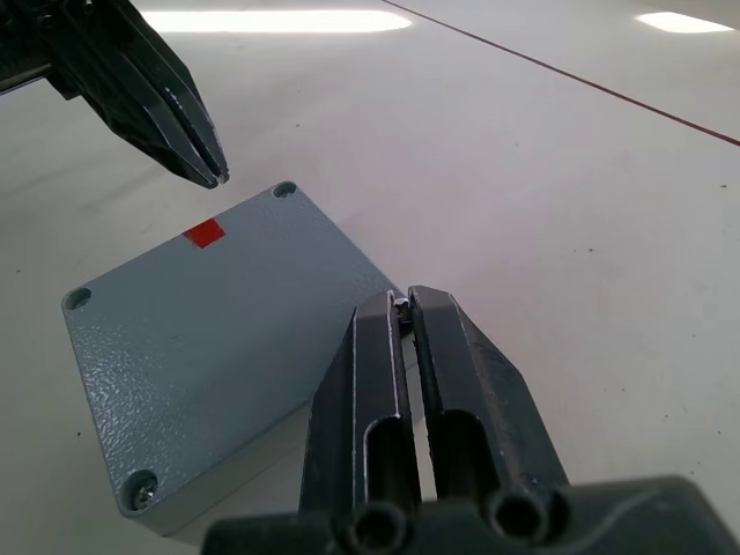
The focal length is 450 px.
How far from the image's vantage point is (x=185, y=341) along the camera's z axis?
0.109 m

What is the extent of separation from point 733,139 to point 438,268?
193mm

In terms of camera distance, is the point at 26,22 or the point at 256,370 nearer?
the point at 256,370

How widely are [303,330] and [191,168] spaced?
74mm

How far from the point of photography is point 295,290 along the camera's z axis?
4.59 inches

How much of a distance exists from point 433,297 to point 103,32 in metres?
0.137

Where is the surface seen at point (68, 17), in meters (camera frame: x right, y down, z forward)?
(-0.094, -0.081, 0.140)

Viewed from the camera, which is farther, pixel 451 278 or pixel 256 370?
pixel 451 278

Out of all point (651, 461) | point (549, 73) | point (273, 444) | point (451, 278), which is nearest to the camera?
point (273, 444)

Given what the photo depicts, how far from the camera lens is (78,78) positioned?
5.65 inches

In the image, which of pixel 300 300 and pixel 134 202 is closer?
pixel 300 300

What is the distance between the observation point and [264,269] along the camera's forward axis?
0.399 ft

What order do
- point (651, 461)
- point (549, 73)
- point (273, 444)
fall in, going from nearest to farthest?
point (273, 444) < point (651, 461) < point (549, 73)

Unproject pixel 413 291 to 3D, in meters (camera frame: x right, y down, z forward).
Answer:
(0.011, 0.004, 0.106)

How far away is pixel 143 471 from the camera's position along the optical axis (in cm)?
9.0

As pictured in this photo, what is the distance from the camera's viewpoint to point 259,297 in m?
0.116

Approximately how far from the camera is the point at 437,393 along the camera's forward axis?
2.58 inches

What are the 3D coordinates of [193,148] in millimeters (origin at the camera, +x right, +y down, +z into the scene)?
(-57, -41, 147)

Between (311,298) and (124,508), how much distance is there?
0.058 m

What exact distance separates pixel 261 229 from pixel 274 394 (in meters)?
0.052

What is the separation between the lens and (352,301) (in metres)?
0.112

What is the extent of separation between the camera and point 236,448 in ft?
0.303

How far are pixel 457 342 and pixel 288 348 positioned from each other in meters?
0.046
